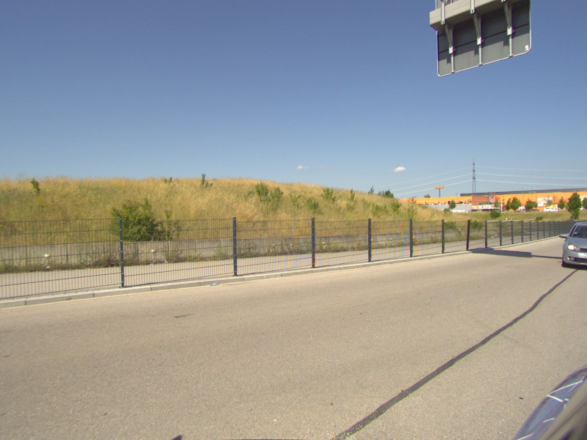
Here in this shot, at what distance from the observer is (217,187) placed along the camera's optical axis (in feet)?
87.4

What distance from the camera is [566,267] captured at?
39.2ft

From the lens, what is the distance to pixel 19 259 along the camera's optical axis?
9707mm

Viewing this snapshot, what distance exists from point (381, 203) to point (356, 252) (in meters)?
22.0

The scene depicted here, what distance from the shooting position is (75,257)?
10.5 meters

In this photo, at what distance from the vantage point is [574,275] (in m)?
10.2

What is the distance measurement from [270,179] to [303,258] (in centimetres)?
2341

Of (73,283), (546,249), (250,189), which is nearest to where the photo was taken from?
(73,283)

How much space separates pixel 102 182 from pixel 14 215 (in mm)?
8359

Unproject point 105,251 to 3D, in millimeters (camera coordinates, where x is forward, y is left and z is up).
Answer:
(10764, 5757, -940)

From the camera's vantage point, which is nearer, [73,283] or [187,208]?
[73,283]

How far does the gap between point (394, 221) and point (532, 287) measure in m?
24.1

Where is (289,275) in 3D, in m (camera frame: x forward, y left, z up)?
(9.02, 0.11, -1.32)

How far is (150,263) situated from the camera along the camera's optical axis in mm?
11382

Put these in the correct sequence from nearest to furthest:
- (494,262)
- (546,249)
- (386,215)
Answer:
(494,262) < (546,249) < (386,215)

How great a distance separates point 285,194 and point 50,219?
17.4 metres

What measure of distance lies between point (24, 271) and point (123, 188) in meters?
14.3

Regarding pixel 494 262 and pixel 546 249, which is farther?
pixel 546 249

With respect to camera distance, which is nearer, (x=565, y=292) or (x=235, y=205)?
(x=565, y=292)

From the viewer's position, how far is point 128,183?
76.7 ft

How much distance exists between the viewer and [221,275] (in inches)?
327

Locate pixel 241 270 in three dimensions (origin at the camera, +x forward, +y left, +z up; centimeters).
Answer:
(984, 143, -133)

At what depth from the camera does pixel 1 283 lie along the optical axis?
7.69 m
